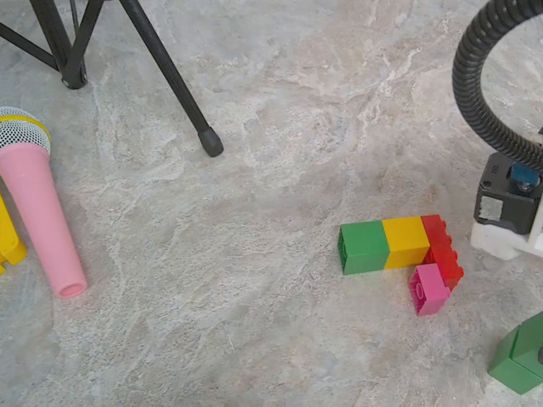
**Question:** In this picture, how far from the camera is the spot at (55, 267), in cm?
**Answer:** Depth: 35.9 cm.

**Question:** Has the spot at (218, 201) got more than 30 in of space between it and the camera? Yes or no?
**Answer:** no

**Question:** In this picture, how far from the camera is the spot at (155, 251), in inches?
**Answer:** That's 15.1 in.

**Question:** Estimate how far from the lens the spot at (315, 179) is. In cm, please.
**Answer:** Close to 42.1 cm.

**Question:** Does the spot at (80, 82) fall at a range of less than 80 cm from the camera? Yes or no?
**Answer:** yes

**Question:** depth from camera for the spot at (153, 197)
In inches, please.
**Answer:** Somewhere near 16.4 in.

